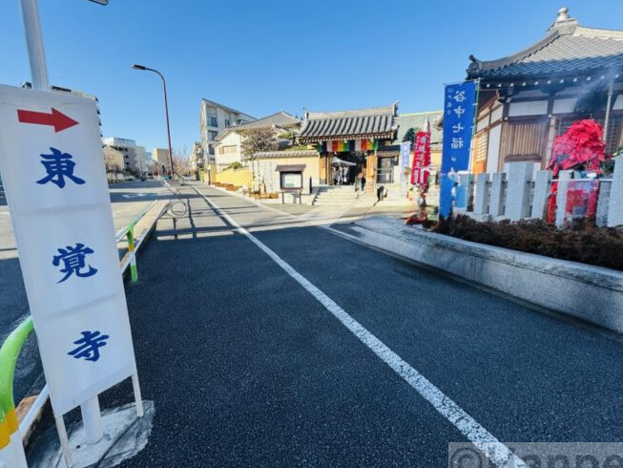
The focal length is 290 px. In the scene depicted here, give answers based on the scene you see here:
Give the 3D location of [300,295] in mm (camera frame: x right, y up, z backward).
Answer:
(-182, -941, -4402)

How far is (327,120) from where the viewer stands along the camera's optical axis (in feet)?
65.7

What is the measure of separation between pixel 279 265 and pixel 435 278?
2989mm

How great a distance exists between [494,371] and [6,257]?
31.7 ft

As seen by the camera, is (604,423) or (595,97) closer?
(604,423)

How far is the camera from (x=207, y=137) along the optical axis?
55.1m

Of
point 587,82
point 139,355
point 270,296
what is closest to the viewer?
point 139,355

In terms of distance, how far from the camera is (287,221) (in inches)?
454

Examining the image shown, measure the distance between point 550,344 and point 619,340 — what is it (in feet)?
2.46

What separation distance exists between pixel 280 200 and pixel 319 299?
1513 cm

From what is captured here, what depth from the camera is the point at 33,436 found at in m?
2.01

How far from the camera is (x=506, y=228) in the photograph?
192 inches

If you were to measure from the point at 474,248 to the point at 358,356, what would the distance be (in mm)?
3079

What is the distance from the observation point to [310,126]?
19.9m

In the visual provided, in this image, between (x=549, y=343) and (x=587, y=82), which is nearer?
(x=549, y=343)

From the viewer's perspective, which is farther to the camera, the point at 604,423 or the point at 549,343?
the point at 549,343

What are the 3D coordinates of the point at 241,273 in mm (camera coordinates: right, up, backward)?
(-1336, -751, -5454)

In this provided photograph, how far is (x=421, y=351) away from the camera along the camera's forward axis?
2978 mm

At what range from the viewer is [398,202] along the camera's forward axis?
16065 millimetres

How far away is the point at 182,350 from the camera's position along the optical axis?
304 centimetres

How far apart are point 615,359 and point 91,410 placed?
14.6 ft

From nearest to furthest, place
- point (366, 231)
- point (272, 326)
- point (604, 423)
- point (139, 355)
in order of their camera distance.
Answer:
point (604, 423) < point (139, 355) < point (272, 326) < point (366, 231)

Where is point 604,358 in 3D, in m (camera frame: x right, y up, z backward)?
(2.79, -1.18, -2.77)
